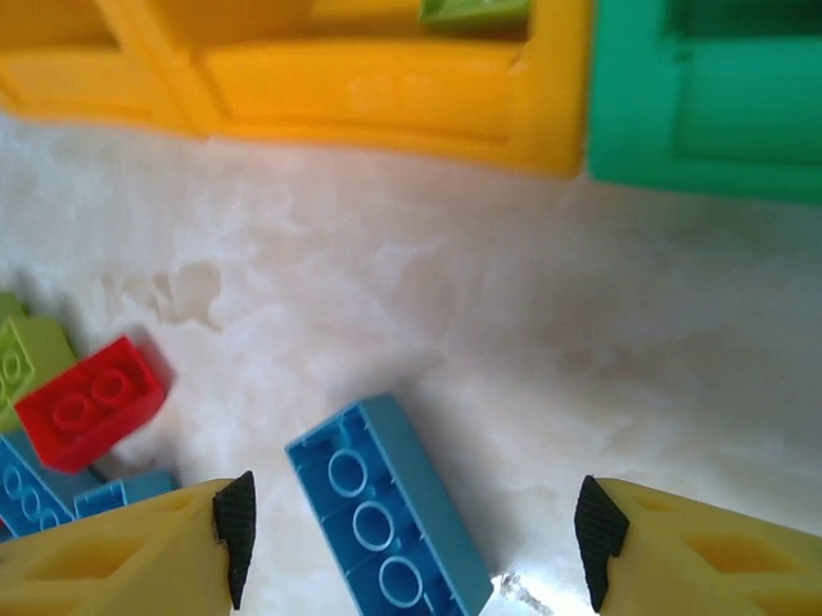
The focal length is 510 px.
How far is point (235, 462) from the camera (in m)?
0.191
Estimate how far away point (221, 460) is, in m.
0.194
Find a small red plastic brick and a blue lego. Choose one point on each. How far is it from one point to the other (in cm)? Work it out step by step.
Small red plastic brick: at (78, 416), depth ~ 20.0 cm
Blue lego: at (409, 558), depth ~ 13.5 cm
Offset across the image ~ 13.4 cm
Depth offset = 20.0 - 13.5 = 6.5 cm
Total distance = sqrt(offset across the image**2 + depth offset**2) = sqrt(13.4**2 + 6.5**2) = 14.9 cm
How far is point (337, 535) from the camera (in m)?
0.145
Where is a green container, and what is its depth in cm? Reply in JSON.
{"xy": [707, 89], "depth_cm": 8.6}
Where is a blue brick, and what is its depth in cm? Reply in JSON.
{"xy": [39, 494], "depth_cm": 21.0}
